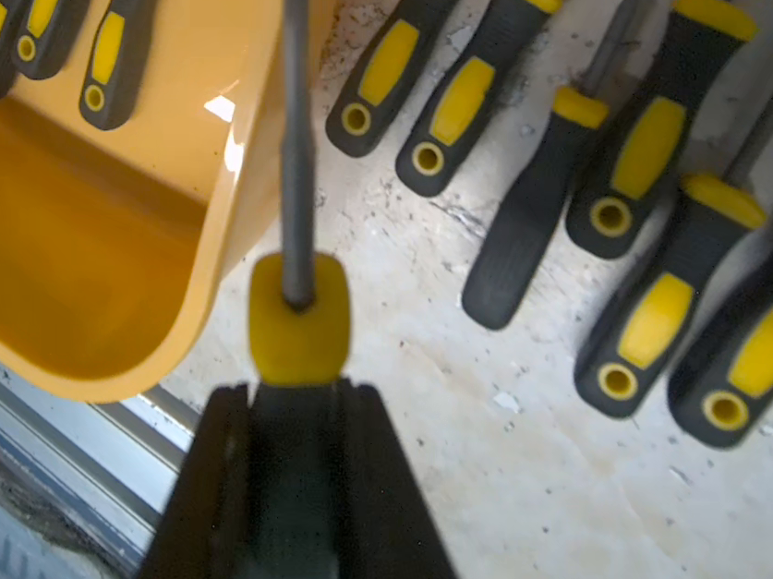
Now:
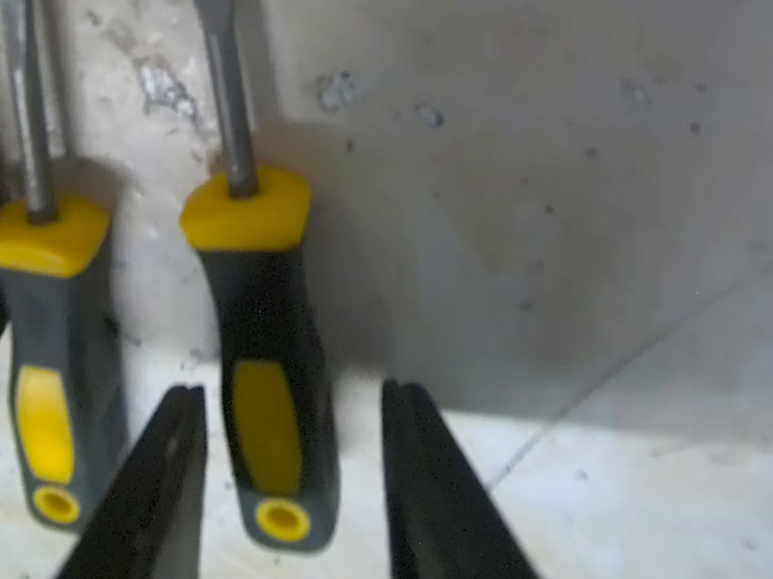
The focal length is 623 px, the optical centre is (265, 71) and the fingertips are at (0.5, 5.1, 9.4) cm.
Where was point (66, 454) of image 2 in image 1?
[658, 348]
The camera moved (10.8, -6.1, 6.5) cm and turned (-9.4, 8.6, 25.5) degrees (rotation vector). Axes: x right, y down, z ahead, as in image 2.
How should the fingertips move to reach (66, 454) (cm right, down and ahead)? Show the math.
Same point in image 1: (658, 348)
Lens distortion: small
Corrected for the turn = (658, 348) rotated by (9.4, -8.6, -25.5) degrees = (578, 68)
Shift in x = 578 - 66 = 512 px
Pixels from centre = 578 - 265 = 313 px
Depth = (focal length · move right - pixels from centre · move ahead) / shift = (623 · 10.8 - 313 · 6.5) / 512 = (6728.4 - 2034.5) / 512 = 4693.9 / 512 = 9.2 cm
Right of the camera ≈ -3.0 cm
Down from the camera ≈ 5.3 cm
From the fingertips = (right, down, depth) - fingertips = (-3.0, 5.3, 9.2) - (0.5, 5.1, 9.4) = (-3.5, 0.2, -0.2) cm
If I closed now, would that point be between the fingertips? maybe
